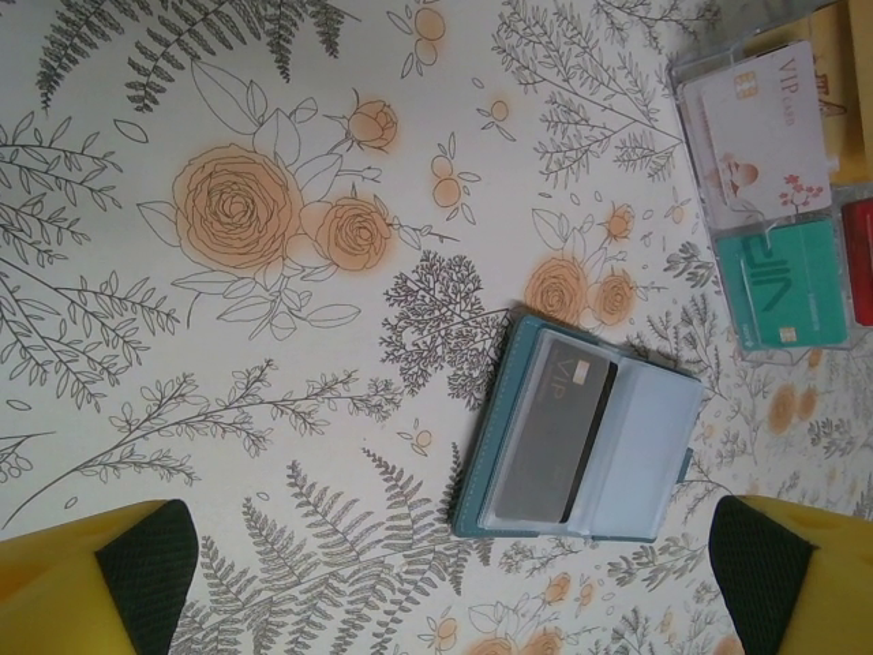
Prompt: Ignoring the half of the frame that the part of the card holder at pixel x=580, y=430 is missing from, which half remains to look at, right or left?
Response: right

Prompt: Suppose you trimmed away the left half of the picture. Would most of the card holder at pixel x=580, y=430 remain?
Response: yes

